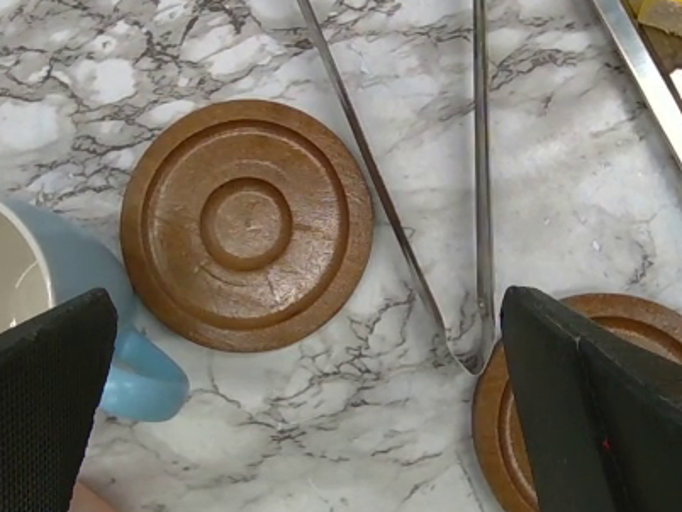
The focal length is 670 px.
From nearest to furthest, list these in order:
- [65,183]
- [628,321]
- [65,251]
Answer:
[65,251] < [628,321] < [65,183]

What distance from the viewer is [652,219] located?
28.6cm

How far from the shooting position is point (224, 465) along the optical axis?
0.291m

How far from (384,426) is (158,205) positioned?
0.447 ft

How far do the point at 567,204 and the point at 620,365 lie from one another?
0.205m

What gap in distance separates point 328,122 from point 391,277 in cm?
7.4

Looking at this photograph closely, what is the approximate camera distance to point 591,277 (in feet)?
0.940

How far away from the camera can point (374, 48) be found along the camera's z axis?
0.297 metres

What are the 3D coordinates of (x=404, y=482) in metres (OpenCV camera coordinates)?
(0.027, 0.096, 0.287)

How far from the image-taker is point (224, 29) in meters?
0.301

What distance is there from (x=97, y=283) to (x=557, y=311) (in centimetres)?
16.9

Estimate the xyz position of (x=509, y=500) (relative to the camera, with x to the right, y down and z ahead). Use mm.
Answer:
(68, 99, 272)

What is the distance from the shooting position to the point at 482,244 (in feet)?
0.947

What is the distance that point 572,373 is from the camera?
107 mm

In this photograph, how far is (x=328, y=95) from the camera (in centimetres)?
29.6

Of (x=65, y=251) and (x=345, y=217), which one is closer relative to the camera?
(x=65, y=251)

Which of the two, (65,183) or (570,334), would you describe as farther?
(65,183)

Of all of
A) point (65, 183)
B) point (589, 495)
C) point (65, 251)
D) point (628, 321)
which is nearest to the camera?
point (589, 495)

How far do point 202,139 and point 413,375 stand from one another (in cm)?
13.7

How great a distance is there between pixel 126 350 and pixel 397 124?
0.148 meters

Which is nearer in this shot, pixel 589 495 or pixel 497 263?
pixel 589 495

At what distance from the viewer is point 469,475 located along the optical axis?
0.285 m

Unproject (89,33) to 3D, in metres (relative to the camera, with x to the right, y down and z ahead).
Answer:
(-0.118, -0.104, 0.304)
